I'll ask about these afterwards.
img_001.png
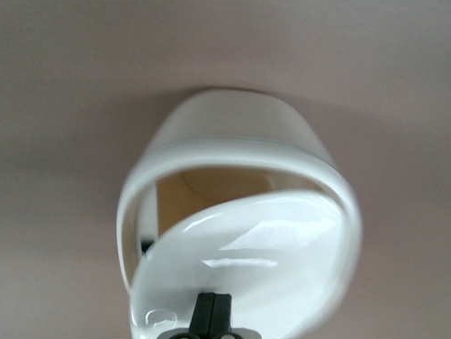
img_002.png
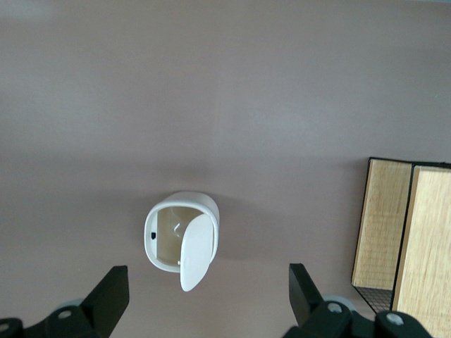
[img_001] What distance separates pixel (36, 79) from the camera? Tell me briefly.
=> The depth of pixel (36, 79) is 27.8 cm.
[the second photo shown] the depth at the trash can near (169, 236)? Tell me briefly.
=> The depth of the trash can near (169, 236) is 56.1 cm.
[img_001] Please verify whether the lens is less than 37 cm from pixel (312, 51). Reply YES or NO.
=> YES.
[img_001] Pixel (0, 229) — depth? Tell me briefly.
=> The estimated depth of pixel (0, 229) from the camera is 35.2 cm.
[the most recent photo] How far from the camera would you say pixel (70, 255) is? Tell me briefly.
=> Looking through the camera, pixel (70, 255) is about 64.1 cm away.
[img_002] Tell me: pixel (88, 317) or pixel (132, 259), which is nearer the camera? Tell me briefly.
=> Of pixel (88, 317) and pixel (132, 259), the one in front from the camera's view is pixel (88, 317).
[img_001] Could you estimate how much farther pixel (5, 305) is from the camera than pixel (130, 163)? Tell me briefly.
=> The front-to-back separation from pixel (130, 163) back to pixel (5, 305) is 9.5 cm.
